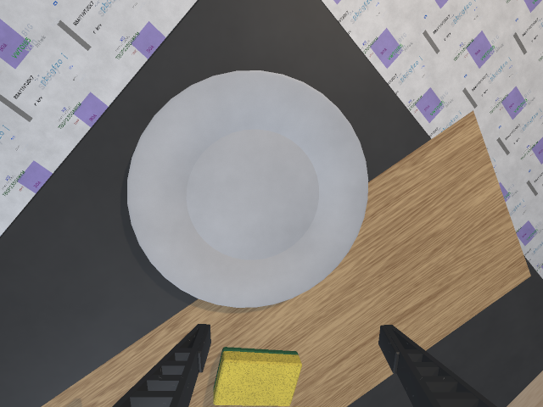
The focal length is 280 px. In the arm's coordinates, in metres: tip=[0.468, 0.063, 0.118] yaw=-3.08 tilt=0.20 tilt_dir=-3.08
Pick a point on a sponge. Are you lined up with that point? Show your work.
Sponge: at (256, 377)
Spot straight below the gripper: (244, 208)
Gap right in the picture: about 0.009 m
Gap up in the picture: about -0.218 m
Picture right, in the arm's axes = (cos(yaw), sin(yaw)) = (cos(-3.08), sin(-3.08)) = (-0.998, -0.062)
Picture up, in the arm's axes = (-sin(yaw), cos(yaw)) = (0.062, -0.998)
Move = gap right * picture right + gap up * picture up = 0.009 * (-0.998, -0.062) + (-0.218) * (0.062, -0.998) = (-0.022, 0.217) m
Target = tip + move = (0.468, 0.063) + (-0.022, 0.217) = (0.446, 0.280) m
Length of the move = sqrt((-0.022)^2 + 0.217^2) = 0.218 m
Lined up (within 0.02 m)? 0.218 >= 0.02, so no
